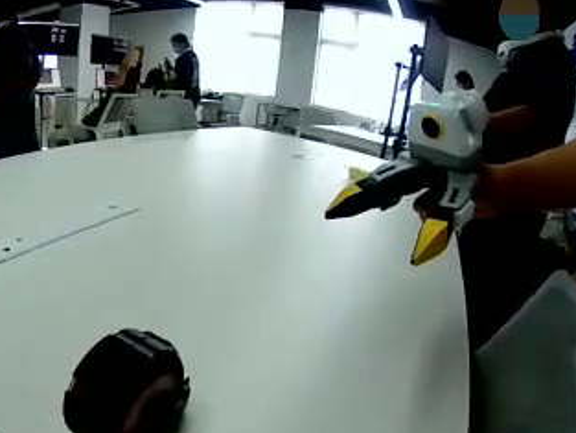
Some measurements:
How far off is the surface at (411, 93) from whoever took this picture, in millimeters? A rough figure will do. Answer: 2201
Which has the lower depth value, the surface at (210, 234) or the surface at (162, 334)? Answer: surface at (162, 334)
Which is closest to the camera between the surface at (221, 432) and the surface at (157, 43)? Answer: surface at (221, 432)
